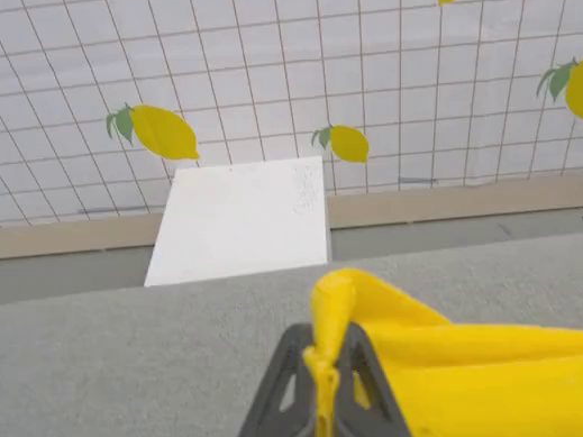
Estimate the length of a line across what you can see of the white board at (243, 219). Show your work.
Real span ~ 21.9 cm
Endpoints: (160, 228), (326, 211)
Span in the image = sqrt((326 - 160)**2 + (228 - 211)**2) = 167 px
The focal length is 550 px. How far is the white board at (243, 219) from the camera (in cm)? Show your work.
Distance from the camera = focal length * real span / span in the image = 550 * 21.9 / 167 = 72.1 cm
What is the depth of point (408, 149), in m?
0.787
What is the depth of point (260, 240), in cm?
68.0
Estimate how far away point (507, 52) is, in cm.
68.9
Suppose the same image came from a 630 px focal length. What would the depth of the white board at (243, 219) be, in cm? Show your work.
Distance from the camera = focal length * real span / span in the image = 630 * 21.9 / 167 = 82.6 cm
